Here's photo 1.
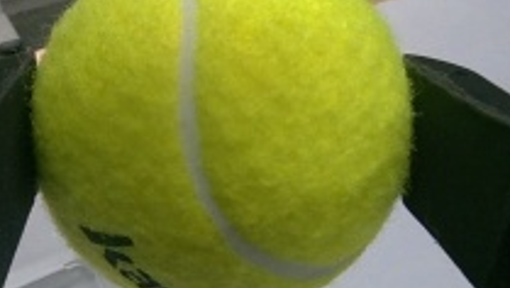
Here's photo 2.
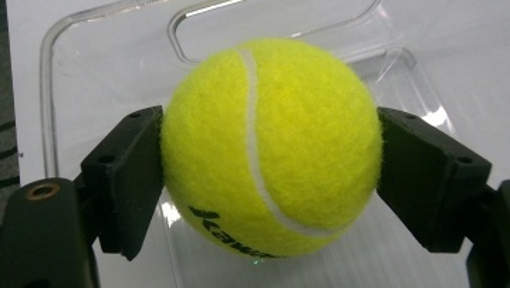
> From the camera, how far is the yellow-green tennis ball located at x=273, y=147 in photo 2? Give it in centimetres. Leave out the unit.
7.9
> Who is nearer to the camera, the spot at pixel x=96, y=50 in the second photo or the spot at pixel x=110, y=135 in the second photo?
spot at pixel x=110, y=135 in the second photo
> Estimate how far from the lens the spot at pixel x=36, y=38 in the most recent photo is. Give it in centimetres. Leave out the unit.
18.8
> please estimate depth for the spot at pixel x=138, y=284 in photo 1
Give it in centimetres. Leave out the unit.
9.5
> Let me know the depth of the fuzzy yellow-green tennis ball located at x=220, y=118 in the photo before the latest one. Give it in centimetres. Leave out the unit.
8.0
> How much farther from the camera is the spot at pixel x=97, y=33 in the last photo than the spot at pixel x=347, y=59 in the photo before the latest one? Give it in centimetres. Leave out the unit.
9.2
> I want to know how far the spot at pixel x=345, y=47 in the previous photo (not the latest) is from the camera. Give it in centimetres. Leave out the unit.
8.8
